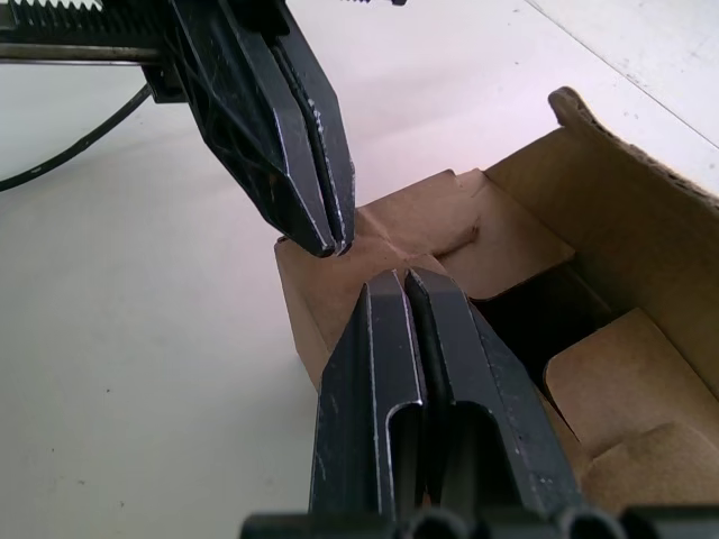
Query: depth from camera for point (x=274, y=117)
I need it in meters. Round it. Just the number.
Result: 0.09
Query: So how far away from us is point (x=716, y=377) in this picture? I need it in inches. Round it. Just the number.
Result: 4
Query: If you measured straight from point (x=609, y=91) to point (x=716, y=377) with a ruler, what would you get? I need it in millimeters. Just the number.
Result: 233
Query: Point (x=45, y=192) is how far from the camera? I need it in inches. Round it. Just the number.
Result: 9
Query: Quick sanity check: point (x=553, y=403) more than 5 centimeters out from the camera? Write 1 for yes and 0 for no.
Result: 1
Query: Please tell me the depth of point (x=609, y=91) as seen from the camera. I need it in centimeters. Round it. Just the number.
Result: 27
